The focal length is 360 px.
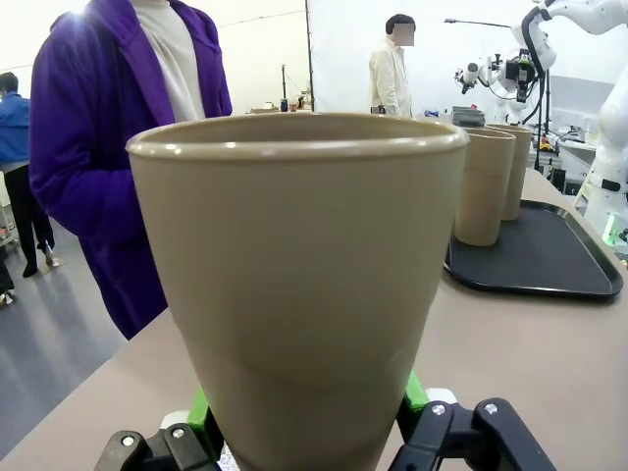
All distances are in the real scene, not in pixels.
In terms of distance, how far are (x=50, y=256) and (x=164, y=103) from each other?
2.67 metres

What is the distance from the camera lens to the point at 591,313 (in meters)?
0.29

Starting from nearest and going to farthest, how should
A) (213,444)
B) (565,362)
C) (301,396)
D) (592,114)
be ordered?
(301,396), (213,444), (565,362), (592,114)

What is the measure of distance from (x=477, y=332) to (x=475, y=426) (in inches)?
9.16

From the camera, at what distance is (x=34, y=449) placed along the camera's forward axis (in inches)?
6.63

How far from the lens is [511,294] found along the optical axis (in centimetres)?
33.8

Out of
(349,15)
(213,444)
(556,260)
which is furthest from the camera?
(349,15)

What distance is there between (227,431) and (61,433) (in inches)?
7.97

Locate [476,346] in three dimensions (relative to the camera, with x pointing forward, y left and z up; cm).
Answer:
(27.4, -14.4, -8.9)

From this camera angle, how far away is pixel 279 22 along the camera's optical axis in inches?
141.84

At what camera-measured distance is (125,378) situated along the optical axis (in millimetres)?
248

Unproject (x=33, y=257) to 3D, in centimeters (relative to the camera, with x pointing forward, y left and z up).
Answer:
(224.4, 219.0, -11.9)

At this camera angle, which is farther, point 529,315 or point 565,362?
point 529,315

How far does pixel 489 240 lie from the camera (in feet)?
1.47

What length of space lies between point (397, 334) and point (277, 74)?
4.32m

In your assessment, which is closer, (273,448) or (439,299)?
(273,448)

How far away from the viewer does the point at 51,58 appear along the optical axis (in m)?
0.38

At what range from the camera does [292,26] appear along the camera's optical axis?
11.689ft

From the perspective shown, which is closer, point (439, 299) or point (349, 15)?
point (439, 299)

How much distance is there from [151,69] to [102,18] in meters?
0.13

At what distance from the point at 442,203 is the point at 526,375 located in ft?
0.84

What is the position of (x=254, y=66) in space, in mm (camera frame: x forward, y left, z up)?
(3929, 653, 2140)

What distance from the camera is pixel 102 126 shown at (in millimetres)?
479
